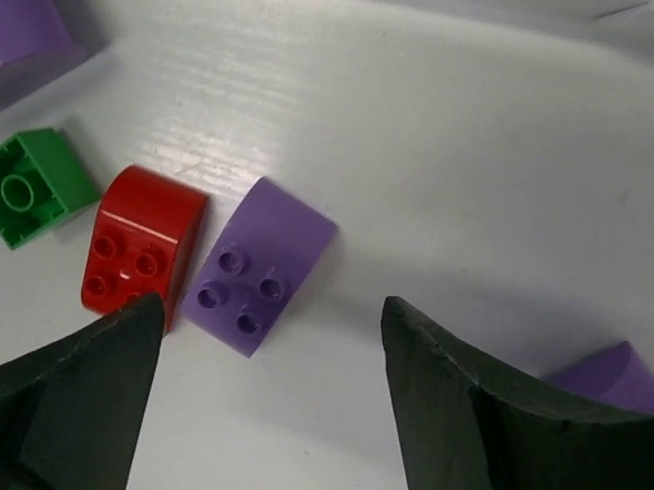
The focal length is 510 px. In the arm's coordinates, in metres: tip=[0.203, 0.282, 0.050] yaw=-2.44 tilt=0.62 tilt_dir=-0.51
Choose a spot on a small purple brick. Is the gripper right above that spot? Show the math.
Small purple brick: at (273, 238)
Going straight down, the gripper lands at: (292, 277)
Offset right in the picture ≈ -0.007 m
Offset up in the picture ≈ 0.012 m
Picture right, in the arm's axes = (cos(yaw), sin(yaw)) = (cos(-2.44), sin(-2.44)) = (-0.764, -0.645)
Picture up, in the arm's axes = (-sin(yaw), cos(yaw)) = (0.645, -0.764)
Move = offset right × picture right + offset up × picture up = -0.007 × (-0.764, -0.645) + 0.012 × (0.645, -0.764) = (0.013, -0.005) m
New position = tip + move = (0.203, 0.282) + (0.013, -0.005) = (0.216, 0.277) m
Distance to move = √(0.013² + (-0.005)²) = 0.014 m
Lined up (within 0.02 m)? 0.014 < 0.02, so yes
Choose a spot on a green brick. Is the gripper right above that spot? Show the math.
Green brick: at (30, 184)
Going straight down, the gripper lands at: (292, 277)
Offset right in the picture ≈ -0.089 m
Offset up in the picture ≈ 0.031 m
Picture right, in the arm's axes = (cos(yaw), sin(yaw)) = (cos(-2.44), sin(-2.44)) = (-0.764, -0.645)
Picture up, in the arm's axes = (-sin(yaw), cos(yaw)) = (0.645, -0.764)
Move = offset right × picture right + offset up × picture up = -0.089 × (-0.764, -0.645) + 0.031 × (0.645, -0.764) = (0.088, 0.034) m
New position = tip + move = (0.203, 0.282) + (0.088, 0.034) = (0.291, 0.316) m
Distance to move = √(0.088² + 0.034²) = 0.094 m
Lined up (within 0.02 m)? 0.094 ≥ 0.02, so no
